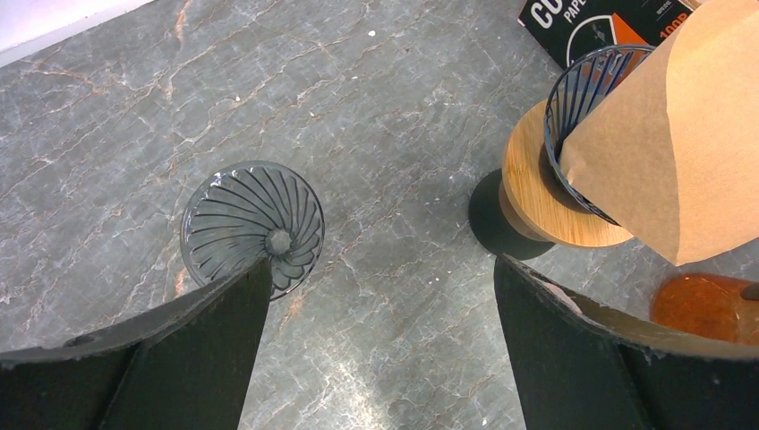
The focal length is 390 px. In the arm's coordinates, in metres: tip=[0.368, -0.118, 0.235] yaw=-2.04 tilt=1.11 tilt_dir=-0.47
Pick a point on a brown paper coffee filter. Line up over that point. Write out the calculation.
Brown paper coffee filter: at (689, 134)
Spot straight below the gripper: (387, 289)
Offset right in the picture ≈ 0.105 m
Offset up in the picture ≈ 0.039 m
Picture right, in the arm's axes = (cos(yaw), sin(yaw)) = (cos(-2.04), sin(-2.04)) = (-0.452, -0.892)
Picture up, in the arm's axes = (-sin(yaw), cos(yaw)) = (0.892, -0.452)
Move = offset right × picture right + offset up × picture up = 0.105 × (-0.452, -0.892) + 0.039 × (0.892, -0.452) = (-0.013, -0.111) m
New position = tip + move = (0.368, -0.118) + (-0.013, -0.111) = (0.355, -0.229) m
Distance to move = √((-0.013)² + (-0.111)²) = 0.112 m
Lined up already (within 0.02 m)? 0.112 ≥ 0.02, so no
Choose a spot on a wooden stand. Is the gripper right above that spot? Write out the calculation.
Wooden stand: at (537, 197)
Spot straight below the gripper: (387, 289)
Offset right in the picture ≈ 0.093 m
Offset up in the picture ≈ 0.047 m
Picture right, in the arm's axes = (cos(yaw), sin(yaw)) = (cos(-2.04), sin(-2.04)) = (-0.452, -0.892)
Picture up, in the arm's axes = (-sin(yaw), cos(yaw)) = (0.892, -0.452)
Move = offset right × picture right + offset up × picture up = 0.093 × (-0.452, -0.892) + 0.047 × (0.892, -0.452) = (0.000, -0.104) m
New position = tip + move = (0.368, -0.118) + (0.000, -0.104) = (0.368, -0.222) m
Distance to move = √(0.000² + (-0.104)²) = 0.104 m
Lined up (within 0.02 m)? 0.104 ≥ 0.02, so no
